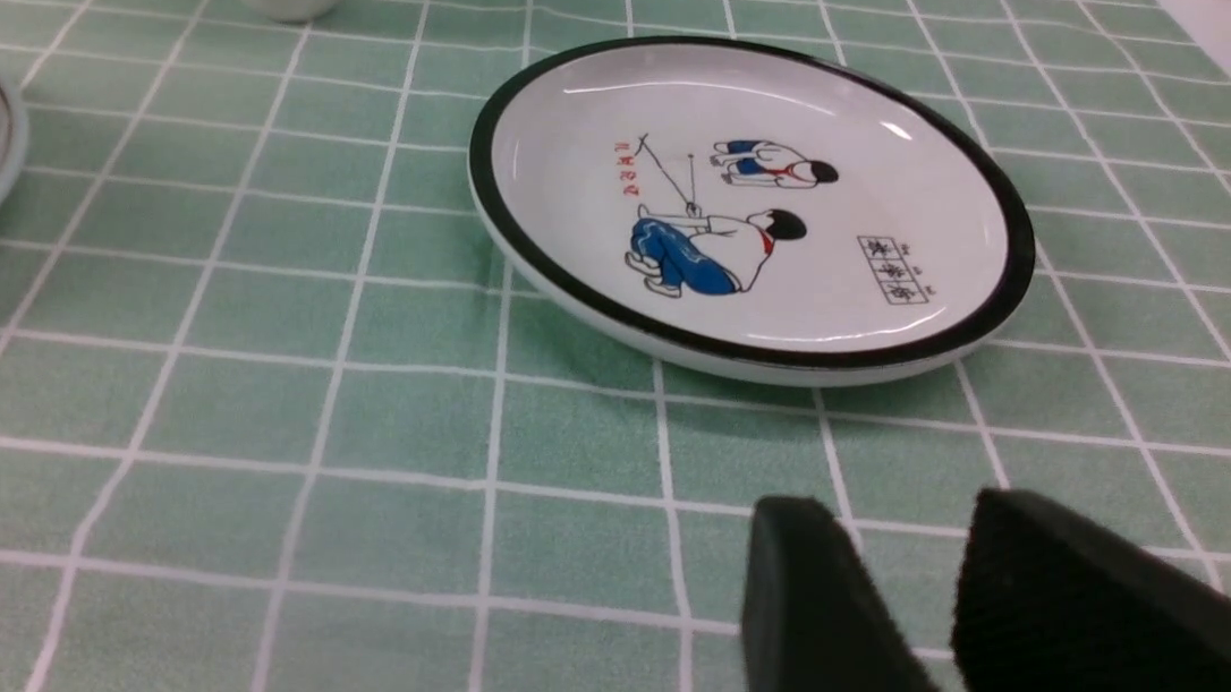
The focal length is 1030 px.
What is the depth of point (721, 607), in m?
0.253
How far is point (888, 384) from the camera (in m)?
0.317
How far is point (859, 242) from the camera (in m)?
0.356
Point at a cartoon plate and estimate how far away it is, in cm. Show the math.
Pixel: (739, 203)
Edge pixels: (472, 142), (1028, 281)
Size in pixels = sqrt((1028 - 472)^2 + (281 - 142)^2) = 573 px
Actual size ≈ 18.5 cm
Depth = focal length * actual size / size in pixels = 1030 * 18.5 / 573 = 33.3 cm
